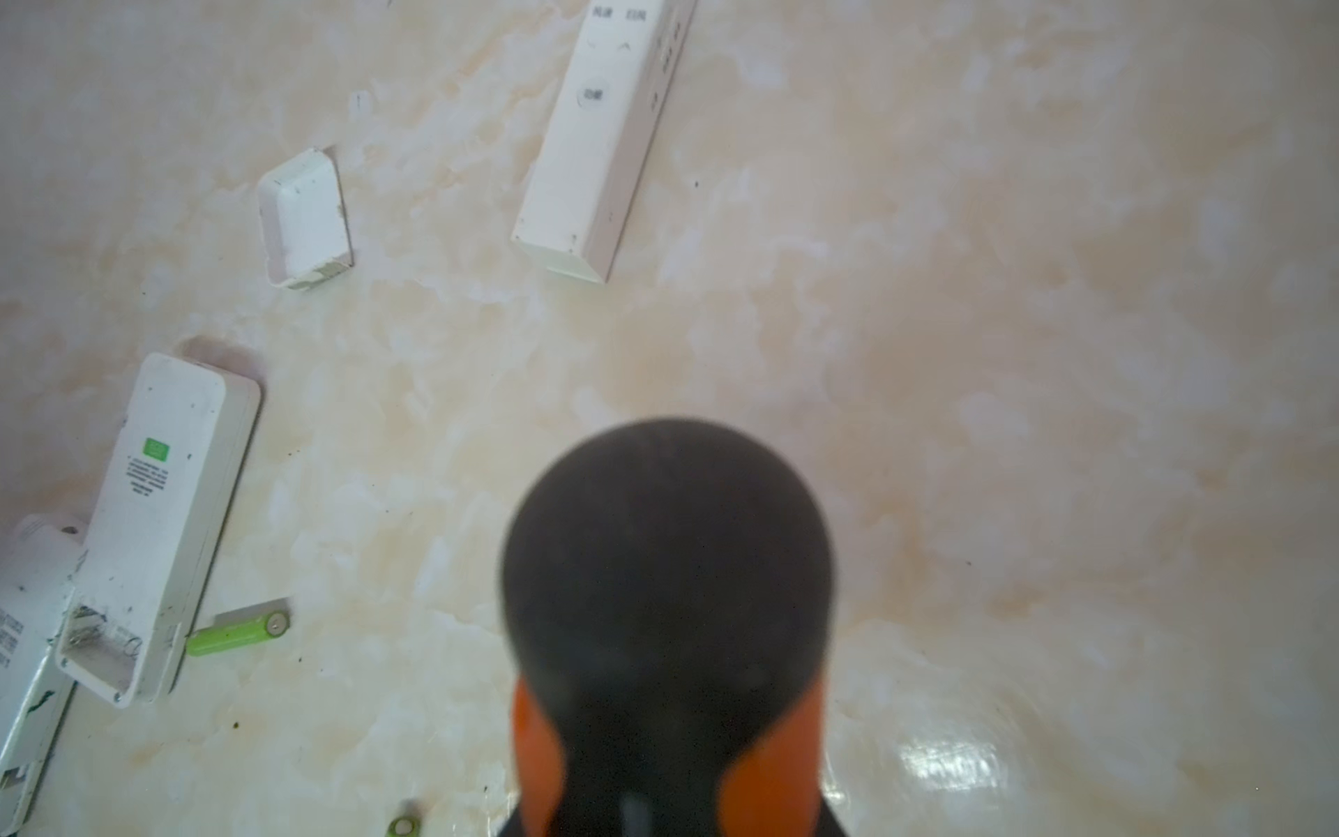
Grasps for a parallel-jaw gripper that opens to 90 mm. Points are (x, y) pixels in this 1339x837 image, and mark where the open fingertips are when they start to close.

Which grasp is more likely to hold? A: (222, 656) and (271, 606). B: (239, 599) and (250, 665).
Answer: B

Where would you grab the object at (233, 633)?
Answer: [[244, 591], [249, 673]]

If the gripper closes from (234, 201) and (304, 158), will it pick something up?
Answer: No

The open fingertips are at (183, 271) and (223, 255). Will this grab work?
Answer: No

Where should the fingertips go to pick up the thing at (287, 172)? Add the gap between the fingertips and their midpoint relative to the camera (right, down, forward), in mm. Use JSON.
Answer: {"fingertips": [[259, 253], [301, 231]], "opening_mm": 26, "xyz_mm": [-182, -79, 221]}

